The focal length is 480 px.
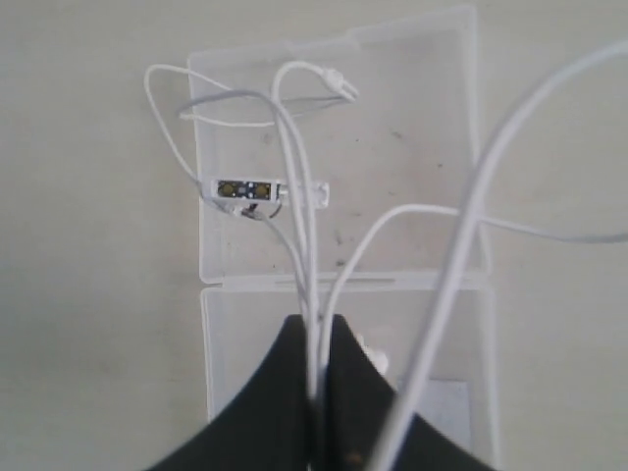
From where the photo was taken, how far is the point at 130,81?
0.226m

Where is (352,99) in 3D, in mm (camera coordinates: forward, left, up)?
(193, -16, 47)

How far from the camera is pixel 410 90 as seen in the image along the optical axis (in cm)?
18.6

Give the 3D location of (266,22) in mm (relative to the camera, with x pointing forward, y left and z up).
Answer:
(205, 19, 82)

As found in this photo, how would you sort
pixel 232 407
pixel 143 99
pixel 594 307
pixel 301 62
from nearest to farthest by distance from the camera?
pixel 232 407 < pixel 594 307 < pixel 301 62 < pixel 143 99

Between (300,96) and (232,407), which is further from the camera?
(300,96)

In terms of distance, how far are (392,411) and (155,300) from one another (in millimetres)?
165

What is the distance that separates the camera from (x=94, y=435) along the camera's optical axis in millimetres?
227

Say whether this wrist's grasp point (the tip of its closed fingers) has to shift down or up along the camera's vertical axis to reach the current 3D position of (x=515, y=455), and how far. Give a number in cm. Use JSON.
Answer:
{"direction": "down", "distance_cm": 5.1}

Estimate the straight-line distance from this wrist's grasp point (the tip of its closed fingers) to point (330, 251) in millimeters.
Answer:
77

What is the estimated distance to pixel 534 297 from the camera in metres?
0.172

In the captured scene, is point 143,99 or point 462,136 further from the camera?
point 143,99

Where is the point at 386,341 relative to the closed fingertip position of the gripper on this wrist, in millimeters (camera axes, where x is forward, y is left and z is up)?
(66, -27, -14)

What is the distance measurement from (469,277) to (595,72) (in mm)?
83

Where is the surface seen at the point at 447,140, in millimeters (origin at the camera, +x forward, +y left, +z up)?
(182, -51, 29)

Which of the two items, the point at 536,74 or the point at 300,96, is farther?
the point at 300,96

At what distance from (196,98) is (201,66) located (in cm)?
1.4

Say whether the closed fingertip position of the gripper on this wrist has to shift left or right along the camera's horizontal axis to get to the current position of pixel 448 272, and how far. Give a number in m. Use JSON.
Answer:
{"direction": "right", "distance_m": 0.049}

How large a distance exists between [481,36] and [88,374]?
0.733 feet

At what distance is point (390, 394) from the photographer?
0.081 m

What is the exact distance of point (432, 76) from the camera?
184mm

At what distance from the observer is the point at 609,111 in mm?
167

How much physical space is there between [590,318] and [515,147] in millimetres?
64

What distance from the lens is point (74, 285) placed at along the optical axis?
23.2 cm

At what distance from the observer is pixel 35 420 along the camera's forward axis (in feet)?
0.778

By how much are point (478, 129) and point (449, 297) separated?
63mm

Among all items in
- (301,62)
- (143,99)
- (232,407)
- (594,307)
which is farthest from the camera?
(143,99)
